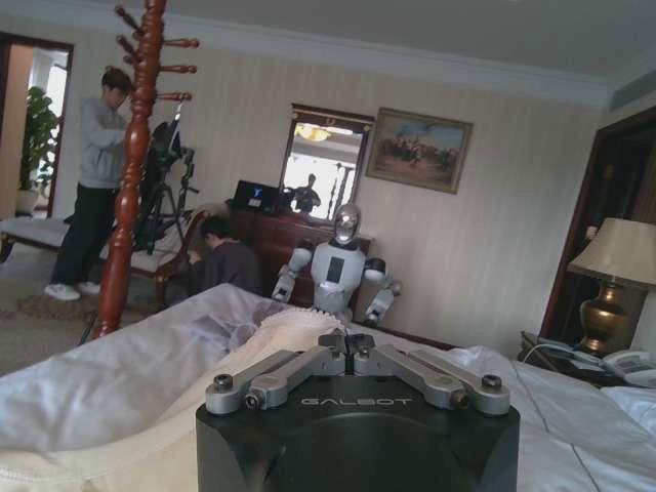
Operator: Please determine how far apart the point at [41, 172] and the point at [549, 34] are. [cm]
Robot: ~483.0 cm
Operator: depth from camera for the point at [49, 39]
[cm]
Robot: 399.4 cm.
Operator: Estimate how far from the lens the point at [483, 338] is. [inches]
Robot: 138.5 in or so.
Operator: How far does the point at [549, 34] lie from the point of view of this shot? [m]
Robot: Roughly 2.688 m.
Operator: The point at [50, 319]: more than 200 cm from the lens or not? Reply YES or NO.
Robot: YES
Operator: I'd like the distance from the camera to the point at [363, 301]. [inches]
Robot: Maybe 139.9 in.
